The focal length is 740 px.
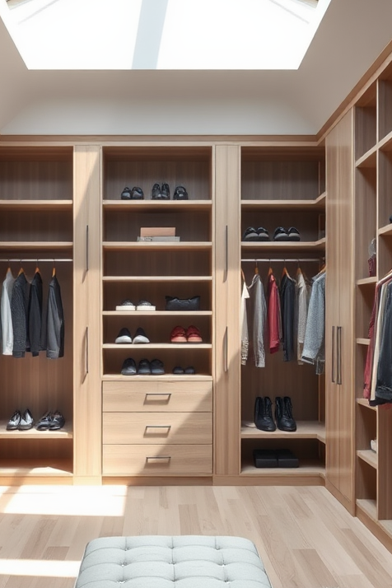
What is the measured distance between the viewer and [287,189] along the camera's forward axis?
19.0ft

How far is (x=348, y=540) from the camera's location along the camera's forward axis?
12.7 feet

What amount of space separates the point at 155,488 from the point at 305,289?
180cm

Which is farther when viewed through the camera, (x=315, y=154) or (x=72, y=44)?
(x=315, y=154)

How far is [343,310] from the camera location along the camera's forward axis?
473cm

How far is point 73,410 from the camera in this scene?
5211 millimetres

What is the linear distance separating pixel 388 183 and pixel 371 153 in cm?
24

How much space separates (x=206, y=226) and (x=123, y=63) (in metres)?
1.44

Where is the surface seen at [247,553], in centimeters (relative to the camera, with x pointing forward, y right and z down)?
(246, 17, 87)

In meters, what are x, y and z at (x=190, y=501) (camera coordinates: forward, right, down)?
(4.69, -0.04, 1.33)

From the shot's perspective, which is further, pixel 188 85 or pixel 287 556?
pixel 188 85

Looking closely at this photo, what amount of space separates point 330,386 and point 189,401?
97 centimetres

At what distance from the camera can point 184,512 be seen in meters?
4.44

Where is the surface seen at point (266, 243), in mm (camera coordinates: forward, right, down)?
(5380, 503, -363)

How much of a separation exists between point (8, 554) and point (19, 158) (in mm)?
3138

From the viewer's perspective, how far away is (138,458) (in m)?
5.12

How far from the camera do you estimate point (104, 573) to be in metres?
2.24

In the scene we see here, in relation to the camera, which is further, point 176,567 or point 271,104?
point 271,104

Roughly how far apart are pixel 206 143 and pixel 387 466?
255 centimetres

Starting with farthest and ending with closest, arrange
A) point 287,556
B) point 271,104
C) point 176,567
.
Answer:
1. point 271,104
2. point 287,556
3. point 176,567

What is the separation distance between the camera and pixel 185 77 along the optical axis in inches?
196

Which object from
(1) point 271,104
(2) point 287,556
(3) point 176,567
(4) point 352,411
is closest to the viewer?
(3) point 176,567

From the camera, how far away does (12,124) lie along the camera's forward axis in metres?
5.23
